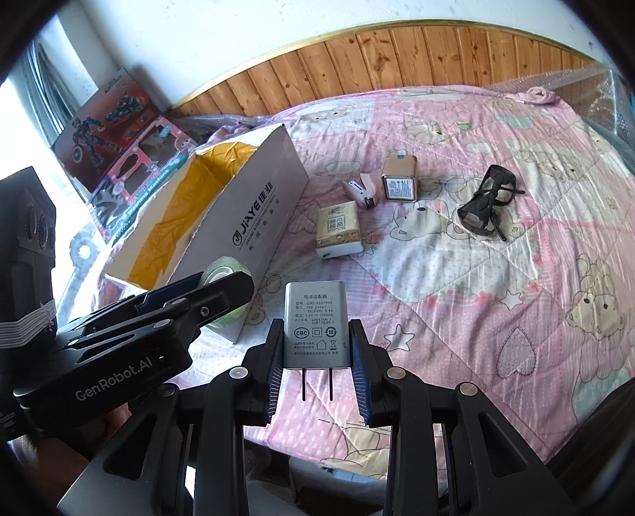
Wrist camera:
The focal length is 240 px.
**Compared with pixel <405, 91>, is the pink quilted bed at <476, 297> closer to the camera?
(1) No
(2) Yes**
2

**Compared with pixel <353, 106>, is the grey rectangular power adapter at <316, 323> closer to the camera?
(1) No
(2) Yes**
2

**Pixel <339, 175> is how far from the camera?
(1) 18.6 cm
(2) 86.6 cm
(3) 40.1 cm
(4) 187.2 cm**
3

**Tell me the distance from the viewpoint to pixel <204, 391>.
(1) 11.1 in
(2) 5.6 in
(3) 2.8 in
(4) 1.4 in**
3

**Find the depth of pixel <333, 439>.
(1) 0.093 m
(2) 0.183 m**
2

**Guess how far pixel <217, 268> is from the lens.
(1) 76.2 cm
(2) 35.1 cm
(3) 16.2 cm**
3

